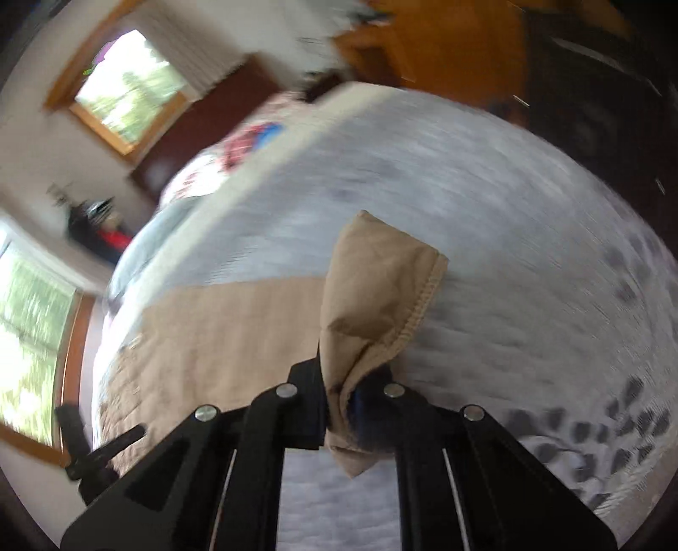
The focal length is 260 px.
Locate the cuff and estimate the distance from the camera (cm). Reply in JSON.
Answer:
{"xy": [381, 292], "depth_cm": 9.2}

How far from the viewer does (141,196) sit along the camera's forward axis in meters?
2.04

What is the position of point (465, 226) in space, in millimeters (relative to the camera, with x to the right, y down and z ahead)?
(114, -47, 213)

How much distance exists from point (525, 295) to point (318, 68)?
108.68 inches

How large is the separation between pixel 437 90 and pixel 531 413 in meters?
1.87

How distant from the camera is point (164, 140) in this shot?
1.82m

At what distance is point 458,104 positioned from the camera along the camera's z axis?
29.1 cm

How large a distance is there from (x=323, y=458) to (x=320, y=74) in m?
2.69

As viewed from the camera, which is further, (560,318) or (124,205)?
(124,205)

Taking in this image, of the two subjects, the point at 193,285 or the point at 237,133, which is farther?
the point at 237,133

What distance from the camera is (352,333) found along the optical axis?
3.51 inches

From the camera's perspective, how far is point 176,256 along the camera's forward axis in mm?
525

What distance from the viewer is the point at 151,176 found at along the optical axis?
6.467 ft

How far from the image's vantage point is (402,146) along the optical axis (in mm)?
301

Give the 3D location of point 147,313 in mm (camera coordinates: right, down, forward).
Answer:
(-409, 75, 441)

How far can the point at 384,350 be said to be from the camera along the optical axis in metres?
0.09

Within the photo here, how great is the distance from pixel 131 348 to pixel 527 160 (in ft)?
2.51

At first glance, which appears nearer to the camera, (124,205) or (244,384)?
(244,384)
